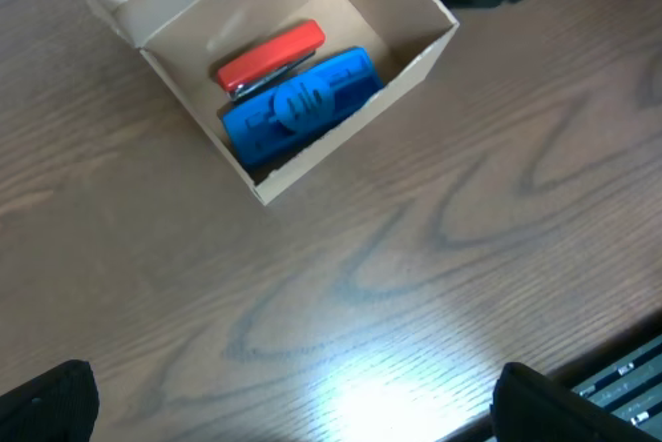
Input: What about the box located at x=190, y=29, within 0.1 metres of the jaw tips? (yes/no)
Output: no
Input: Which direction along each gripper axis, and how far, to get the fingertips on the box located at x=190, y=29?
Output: left 0.079 metres, up 0.066 metres, forward 0.310 metres
